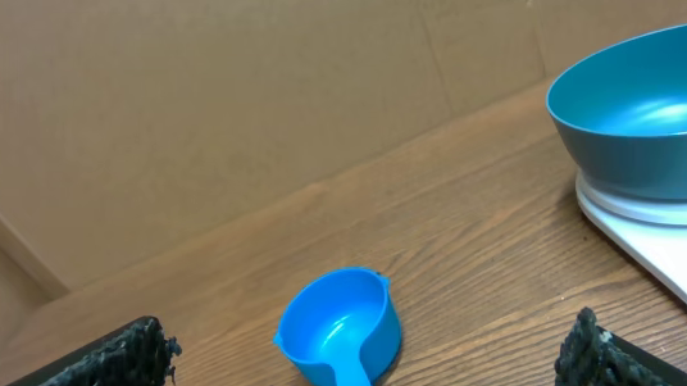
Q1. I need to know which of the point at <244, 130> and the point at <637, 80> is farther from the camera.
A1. the point at <244, 130>

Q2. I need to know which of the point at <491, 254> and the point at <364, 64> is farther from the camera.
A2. the point at <364, 64>

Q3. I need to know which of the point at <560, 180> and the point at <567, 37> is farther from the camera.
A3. the point at <567, 37>

